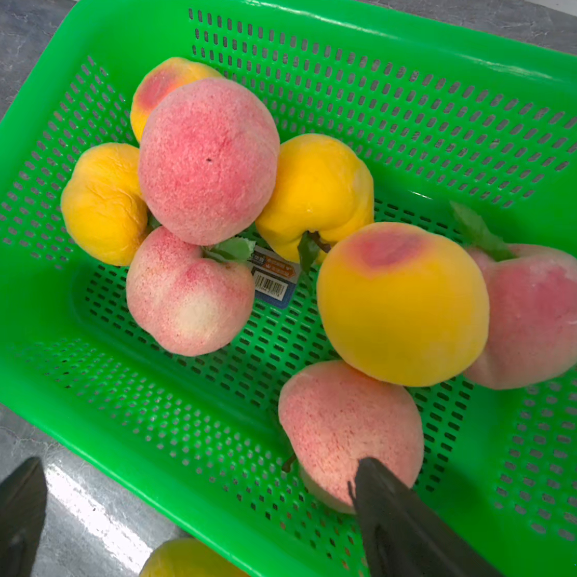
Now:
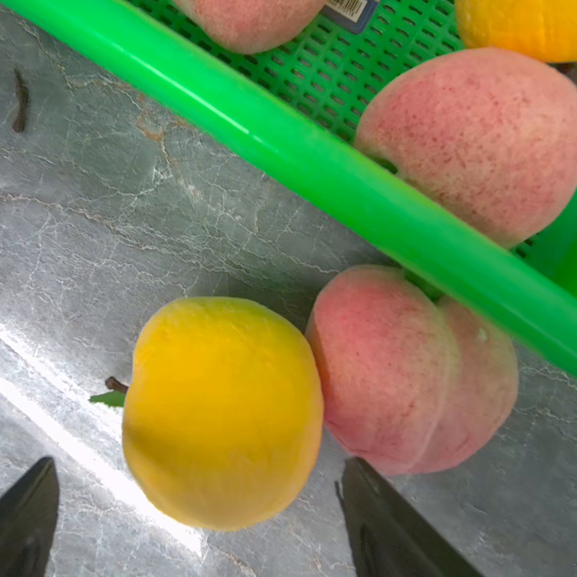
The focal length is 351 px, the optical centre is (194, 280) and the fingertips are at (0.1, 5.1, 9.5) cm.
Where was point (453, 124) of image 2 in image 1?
[312, 443]
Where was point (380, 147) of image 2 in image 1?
[286, 434]
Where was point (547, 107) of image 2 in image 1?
[367, 435]
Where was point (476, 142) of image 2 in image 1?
[326, 458]
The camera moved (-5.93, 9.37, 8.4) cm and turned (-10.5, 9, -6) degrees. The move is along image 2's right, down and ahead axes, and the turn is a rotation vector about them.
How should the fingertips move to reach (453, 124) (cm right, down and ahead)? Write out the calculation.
Same point in image 1: (312, 443)
Lens distortion: small, but non-square pixels can throw off triangulation
Estimated depth ≈ 11.3 cm
Right of the camera ≈ 8.3 cm
Down from the camera ≈ -4.7 cm
From the fingertips = (right, down, depth) − fingertips = (8.3, -4.7, 11.3) − (0.1, 5.1, 9.5) = (8.2, -9.8, 1.8) cm
Would the fingertips close on that exact spot? no
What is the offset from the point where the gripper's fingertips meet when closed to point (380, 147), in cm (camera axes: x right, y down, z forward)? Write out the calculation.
Same point in image 1: (286, 434)
Lens distortion: small, but non-square pixels can throw off triangulation
Estimated depth ≈ 13.4 cm
Right of the camera ≈ 7.1 cm
Down from the camera ≈ -4.7 cm
From the fingertips = (right, down, depth) − fingertips = (7.1, -4.7, 13.4) − (0.1, 5.1, 9.5) = (7.0, -9.8, 3.9) cm
Would the fingertips close on that exact spot? no
